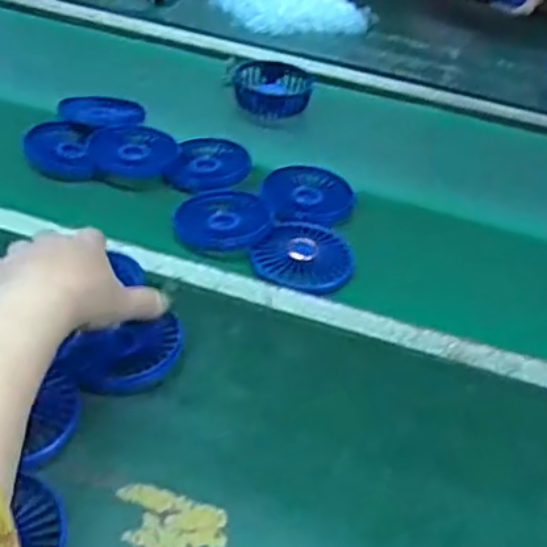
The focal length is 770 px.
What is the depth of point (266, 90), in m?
0.863
